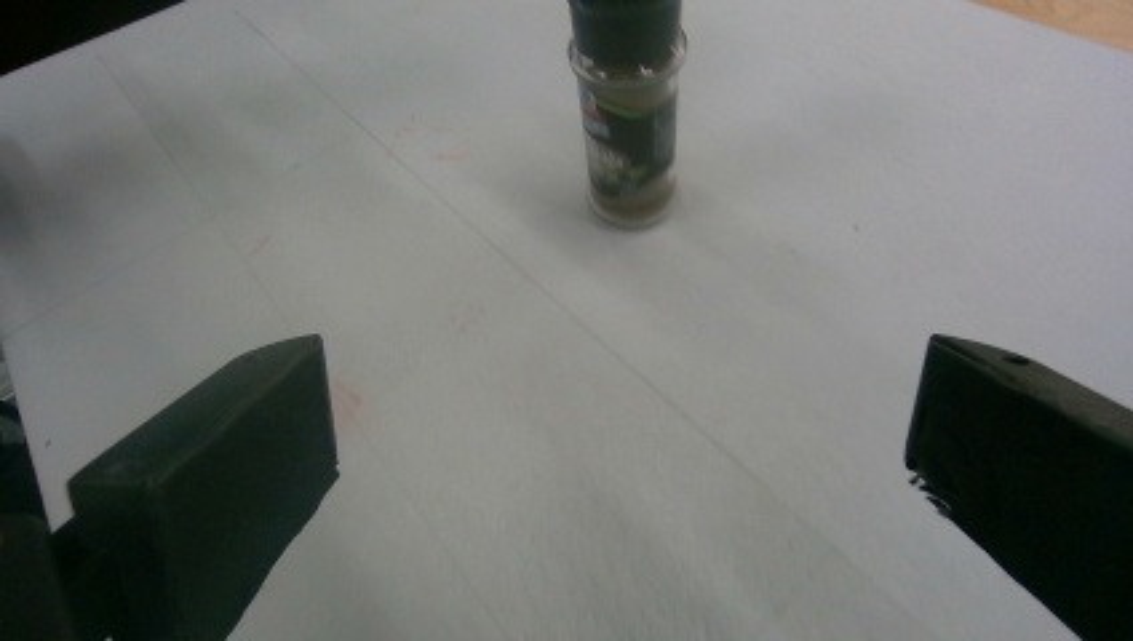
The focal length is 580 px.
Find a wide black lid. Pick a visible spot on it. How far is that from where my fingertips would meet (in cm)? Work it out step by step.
Where the fingertips would meet: pixel (611, 364), depth ≈ 11.2 cm
Wide black lid: pixel (626, 30), depth ≈ 18.2 cm
Forward = object depth - fingertip depth = 18.2 - 11.2 = 7.0 cm
Right of the fingertips ≈ 1.1 cm
Down from the fingertips ≈ -10.0 cm
Total distance = sqrt(forward^2 + right^2 + down^2) = sqrt(7.0^2 + 1.1^2 + (-10.0)^2) = 12.3 cm
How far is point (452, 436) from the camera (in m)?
0.215
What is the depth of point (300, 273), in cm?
26.9
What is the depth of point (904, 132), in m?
0.273
